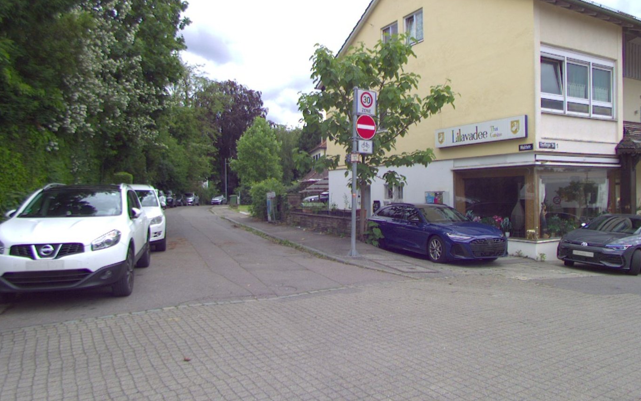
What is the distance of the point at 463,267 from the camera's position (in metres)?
10.8

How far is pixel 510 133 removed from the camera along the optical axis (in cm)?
1331

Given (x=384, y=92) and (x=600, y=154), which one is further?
(x=600, y=154)

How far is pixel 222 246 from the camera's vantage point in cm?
1262

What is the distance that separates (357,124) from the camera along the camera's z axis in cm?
1131

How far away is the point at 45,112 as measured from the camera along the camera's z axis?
32.2ft

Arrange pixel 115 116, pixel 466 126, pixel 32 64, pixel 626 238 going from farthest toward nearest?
pixel 466 126 > pixel 115 116 > pixel 626 238 > pixel 32 64

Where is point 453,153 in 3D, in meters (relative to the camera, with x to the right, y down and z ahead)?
(4.44, -1.51, 15.53)

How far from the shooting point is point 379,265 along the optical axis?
984cm

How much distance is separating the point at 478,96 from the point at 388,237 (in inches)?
201

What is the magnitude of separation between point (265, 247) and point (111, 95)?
5.78 m

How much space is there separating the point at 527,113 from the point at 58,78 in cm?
1196

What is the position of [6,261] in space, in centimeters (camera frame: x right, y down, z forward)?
(-384, 72, 572)

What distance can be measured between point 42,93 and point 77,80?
130 centimetres

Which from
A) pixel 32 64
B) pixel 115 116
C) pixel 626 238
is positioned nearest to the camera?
pixel 32 64

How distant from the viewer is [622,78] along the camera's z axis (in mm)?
17525

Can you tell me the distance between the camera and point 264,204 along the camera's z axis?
22.4 m

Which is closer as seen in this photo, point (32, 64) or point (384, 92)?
point (32, 64)

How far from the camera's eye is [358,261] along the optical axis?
10.3 metres

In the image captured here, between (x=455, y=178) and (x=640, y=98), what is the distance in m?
9.15

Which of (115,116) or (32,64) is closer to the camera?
(32,64)

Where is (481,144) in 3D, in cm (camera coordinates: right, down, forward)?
(501, -169, 1442)

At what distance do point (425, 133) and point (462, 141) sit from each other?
1892 mm
